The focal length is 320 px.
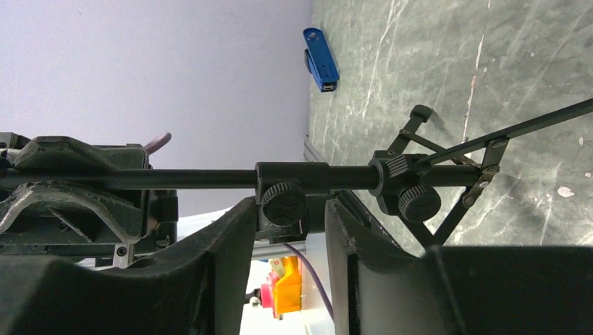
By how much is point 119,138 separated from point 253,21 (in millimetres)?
386

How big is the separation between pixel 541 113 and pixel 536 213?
59 millimetres

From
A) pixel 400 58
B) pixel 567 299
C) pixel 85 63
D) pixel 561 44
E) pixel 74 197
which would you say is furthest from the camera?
pixel 85 63

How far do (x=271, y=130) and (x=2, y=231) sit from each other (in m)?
0.60

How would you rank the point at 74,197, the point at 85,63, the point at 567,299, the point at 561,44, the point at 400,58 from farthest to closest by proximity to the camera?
the point at 85,63 → the point at 400,58 → the point at 561,44 → the point at 74,197 → the point at 567,299

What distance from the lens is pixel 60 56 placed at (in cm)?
61.6

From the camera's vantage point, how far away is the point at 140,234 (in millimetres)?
189

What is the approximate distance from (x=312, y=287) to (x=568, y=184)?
2.327 feet

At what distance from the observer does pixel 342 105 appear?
1.658 ft

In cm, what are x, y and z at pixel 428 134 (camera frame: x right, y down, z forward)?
(12.1, -3.0, 28.6)

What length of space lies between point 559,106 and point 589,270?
18.3 centimetres

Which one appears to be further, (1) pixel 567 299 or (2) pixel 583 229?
(2) pixel 583 229

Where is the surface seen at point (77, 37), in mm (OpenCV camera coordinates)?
(-426, -253, 610)

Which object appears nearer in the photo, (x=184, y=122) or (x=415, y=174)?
(x=415, y=174)

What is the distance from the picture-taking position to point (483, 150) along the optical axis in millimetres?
222

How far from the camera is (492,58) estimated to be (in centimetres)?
20.9

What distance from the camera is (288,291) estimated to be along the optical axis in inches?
38.11

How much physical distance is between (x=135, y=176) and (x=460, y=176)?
0.589 ft

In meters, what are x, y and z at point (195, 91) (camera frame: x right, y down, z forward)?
(-0.219, -0.165, 0.685)

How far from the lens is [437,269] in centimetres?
3.3

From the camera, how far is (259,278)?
57.84 inches

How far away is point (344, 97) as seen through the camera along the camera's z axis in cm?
49.8
